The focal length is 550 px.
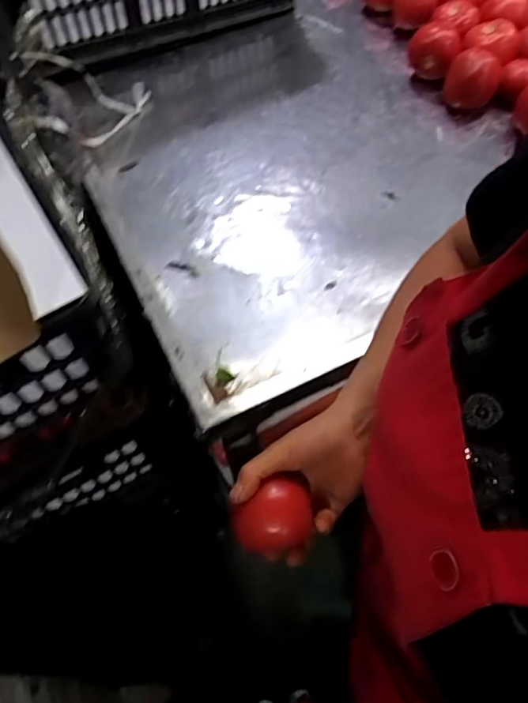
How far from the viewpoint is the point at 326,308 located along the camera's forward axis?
2.035 feet

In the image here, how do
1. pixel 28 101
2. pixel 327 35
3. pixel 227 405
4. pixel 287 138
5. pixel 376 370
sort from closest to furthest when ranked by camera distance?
pixel 376 370
pixel 227 405
pixel 28 101
pixel 287 138
pixel 327 35

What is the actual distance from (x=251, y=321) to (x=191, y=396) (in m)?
0.116

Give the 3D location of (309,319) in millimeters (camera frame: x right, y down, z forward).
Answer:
(50, -36, 612)

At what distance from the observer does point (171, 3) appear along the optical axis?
0.844 m

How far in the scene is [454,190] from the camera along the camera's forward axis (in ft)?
2.283

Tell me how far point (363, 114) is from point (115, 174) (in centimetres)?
36.5

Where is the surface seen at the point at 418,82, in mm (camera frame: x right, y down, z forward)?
(229, -399, 818)

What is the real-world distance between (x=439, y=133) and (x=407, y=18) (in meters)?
0.237

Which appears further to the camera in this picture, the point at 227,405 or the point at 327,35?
the point at 327,35

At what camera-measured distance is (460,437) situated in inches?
11.33

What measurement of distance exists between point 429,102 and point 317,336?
1.418 ft

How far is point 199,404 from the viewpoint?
55.2 centimetres

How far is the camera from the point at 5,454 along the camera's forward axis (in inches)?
27.93

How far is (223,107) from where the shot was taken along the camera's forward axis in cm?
100.5

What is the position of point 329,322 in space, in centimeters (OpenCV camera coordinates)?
(7.2, -3.2, 61.0)

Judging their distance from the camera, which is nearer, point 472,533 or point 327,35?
point 472,533

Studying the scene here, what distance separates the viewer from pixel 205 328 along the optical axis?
0.607 m

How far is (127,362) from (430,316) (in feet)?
1.398

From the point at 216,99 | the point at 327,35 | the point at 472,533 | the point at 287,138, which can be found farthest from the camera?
the point at 216,99

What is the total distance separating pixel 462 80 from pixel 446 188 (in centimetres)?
16.7

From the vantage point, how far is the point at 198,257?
66.7 centimetres

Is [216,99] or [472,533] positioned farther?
[216,99]
